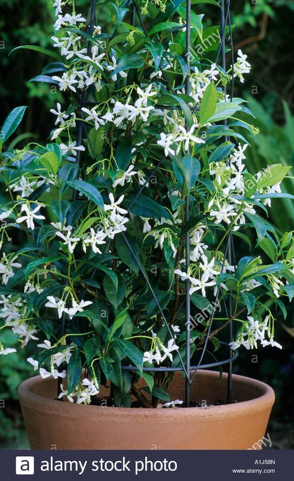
- What is the length of the terracotta pot at (147, 421) at its widest or tallest, whichever is longer?
- Around 0.27 meters
- What is the length of the green leaf at (37, 49) at its widest or tallest, whichever is longer?
- Around 0.06 meters
- What is the length of the pot rim at its widest or tallest, whichever is longer?
- Around 0.28 meters
